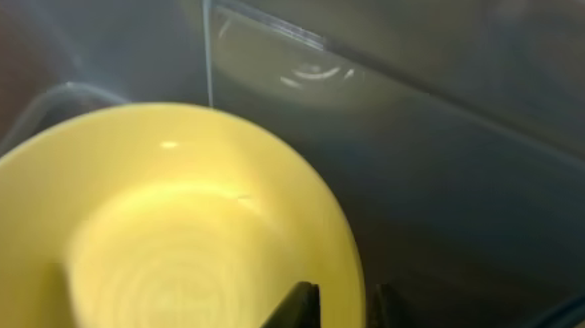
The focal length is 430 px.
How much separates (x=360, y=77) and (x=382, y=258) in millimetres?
86

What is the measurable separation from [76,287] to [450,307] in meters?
0.137

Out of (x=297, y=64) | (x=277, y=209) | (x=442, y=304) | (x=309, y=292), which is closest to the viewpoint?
(x=309, y=292)

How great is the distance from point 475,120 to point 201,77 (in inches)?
5.17

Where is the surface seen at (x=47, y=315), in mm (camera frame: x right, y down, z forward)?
(-65, 40, 122)

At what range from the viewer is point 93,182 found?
0.124m

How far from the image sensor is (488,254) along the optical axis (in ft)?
0.596

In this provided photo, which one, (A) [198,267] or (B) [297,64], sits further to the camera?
(B) [297,64]

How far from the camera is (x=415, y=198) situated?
0.188 m

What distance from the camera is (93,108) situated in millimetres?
195

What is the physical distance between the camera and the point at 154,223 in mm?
128

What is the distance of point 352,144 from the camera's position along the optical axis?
0.640 feet

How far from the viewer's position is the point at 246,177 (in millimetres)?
122

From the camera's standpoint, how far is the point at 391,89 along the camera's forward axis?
0.671 feet

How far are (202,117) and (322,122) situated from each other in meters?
0.091

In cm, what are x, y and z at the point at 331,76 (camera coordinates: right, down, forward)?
(1.9, -4.2, 20.5)

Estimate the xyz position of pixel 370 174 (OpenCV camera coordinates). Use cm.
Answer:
(3.5, 0.5, 19.1)

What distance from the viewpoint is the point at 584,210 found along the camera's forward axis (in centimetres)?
19.0

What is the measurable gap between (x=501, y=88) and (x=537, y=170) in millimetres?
45

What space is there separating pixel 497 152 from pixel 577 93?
61 mm

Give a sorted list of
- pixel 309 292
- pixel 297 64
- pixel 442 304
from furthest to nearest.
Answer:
pixel 297 64
pixel 442 304
pixel 309 292

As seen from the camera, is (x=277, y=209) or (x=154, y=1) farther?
(x=154, y=1)
